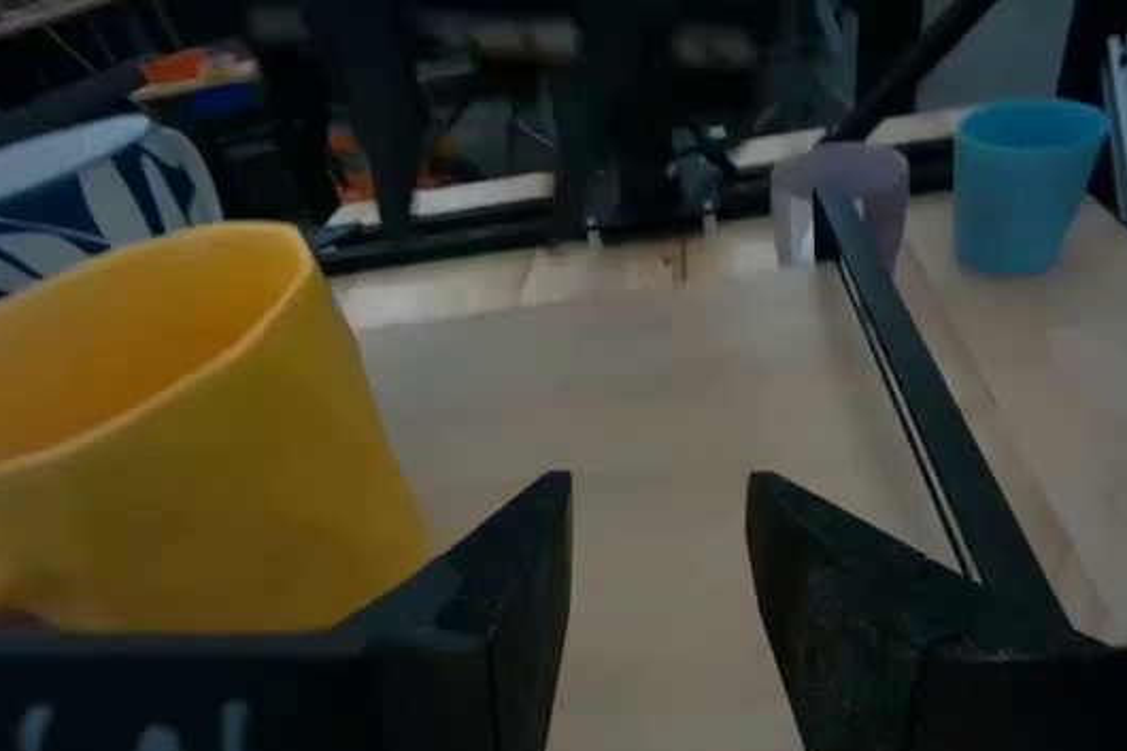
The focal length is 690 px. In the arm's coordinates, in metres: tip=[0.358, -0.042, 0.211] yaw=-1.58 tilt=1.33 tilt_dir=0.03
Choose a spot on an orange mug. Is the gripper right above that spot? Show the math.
Orange mug: pixel (139, 428)
Where the gripper would land: (709, 735)
Error right in the picture ≈ -0.081 m
Error up in the picture ≈ 0.007 m
Picture right, in the arm's axes = (cos(yaw), sin(yaw)) = (cos(-1.58), sin(-1.58)) = (-0.009, -1.000)
Picture up, in the arm's axes = (-sin(yaw), cos(yaw)) = (1.000, -0.009)
Move = error right × picture right + error up × picture up = -0.081 × (-0.009, -1.000) + 0.007 × (1.000, -0.009) = (0.008, 0.081) m
Goal = tip + move = (0.358, -0.042) + (0.008, 0.081) = (0.366, 0.039) m
Distance to move = √(0.008² + 0.081²) = 0.081 m
Lined up (within 0.02 m)? 0.081 ≥ 0.02, so no
